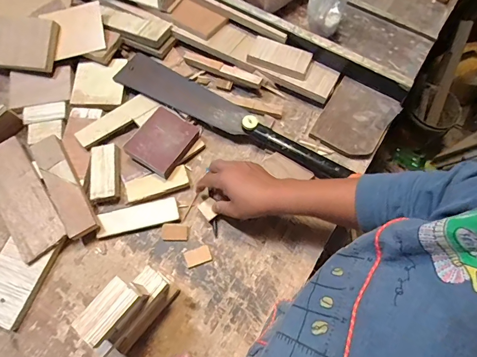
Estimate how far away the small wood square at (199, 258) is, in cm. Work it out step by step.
Endpoints: (185, 261), (210, 252)
Actual size ≈ 4.1 cm
Size in the image = √((210 - 185)² + (261 - 252)²) = 27 px
Focal length ≈ 330 px
Depth = focal length × actual size / size in the image = 330 × 4.1 / 27 = 50.1 cm
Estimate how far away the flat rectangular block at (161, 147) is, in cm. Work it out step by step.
Endpoints: (179, 116), (141, 165)
Actual size ≈ 10.1 cm
Size in the image = √((179 - 141)² + (165 - 116)²) = 62 px
Depth = focal length × actual size / size in the image = 330 × 10.1 / 62 = 53.8 cm
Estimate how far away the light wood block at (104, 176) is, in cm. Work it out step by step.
Endpoints: (105, 144), (104, 202)
Actual size ≈ 9.4 cm
Size in the image = √((105 - 104)² + (202 - 144)²) = 58 px
Depth = focal length × actual size / size in the image = 330 × 9.4 / 58 = 53.5 cm
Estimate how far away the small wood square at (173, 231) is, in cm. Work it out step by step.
Endpoints: (161, 232), (189, 232)
Actual size ≈ 4.4 cm
Size in the image = 189 - 161 = 28 px
Depth = focal length × actual size / size in the image = 330 × 4.4 / 28 = 51.9 cm
